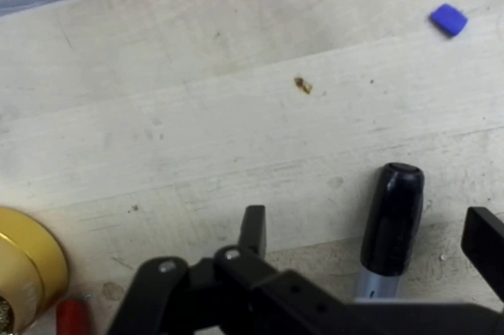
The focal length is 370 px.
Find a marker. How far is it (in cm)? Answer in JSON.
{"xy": [391, 231], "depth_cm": 16.3}
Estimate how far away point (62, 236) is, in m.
0.194
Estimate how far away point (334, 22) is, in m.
0.156
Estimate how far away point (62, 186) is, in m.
0.185
